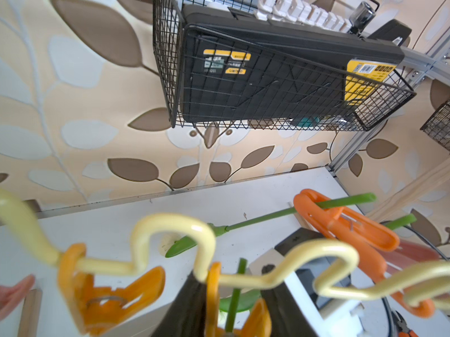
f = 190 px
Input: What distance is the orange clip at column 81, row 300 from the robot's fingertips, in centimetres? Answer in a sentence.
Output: From the end effector fingertips to the orange clip at column 81, row 300 it is 6.9 centimetres.
